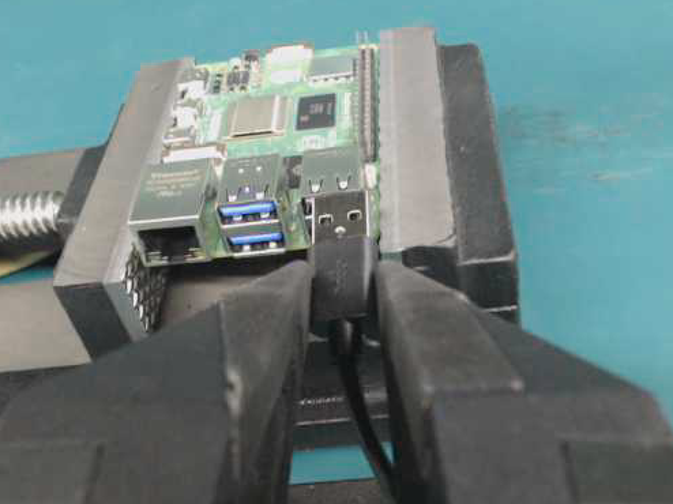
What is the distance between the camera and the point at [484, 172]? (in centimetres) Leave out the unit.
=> 21.9
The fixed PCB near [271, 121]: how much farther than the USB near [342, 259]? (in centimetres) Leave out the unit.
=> 7.5
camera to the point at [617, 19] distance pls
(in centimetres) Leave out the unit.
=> 37.0
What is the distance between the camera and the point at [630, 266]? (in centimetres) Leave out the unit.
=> 25.7
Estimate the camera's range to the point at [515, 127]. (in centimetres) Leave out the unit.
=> 32.2
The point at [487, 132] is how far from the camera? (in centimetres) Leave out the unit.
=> 23.2
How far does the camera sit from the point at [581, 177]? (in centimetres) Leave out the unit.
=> 29.3
